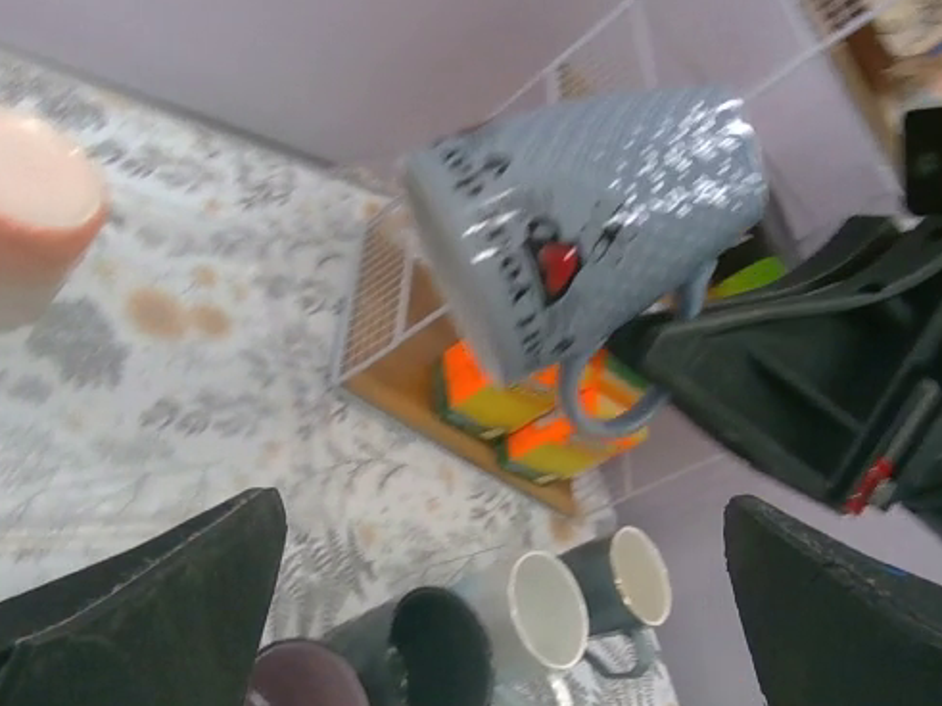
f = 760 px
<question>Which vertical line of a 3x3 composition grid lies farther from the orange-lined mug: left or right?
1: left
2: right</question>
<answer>2: right</answer>
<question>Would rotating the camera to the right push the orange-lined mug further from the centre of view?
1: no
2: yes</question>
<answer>2: yes</answer>
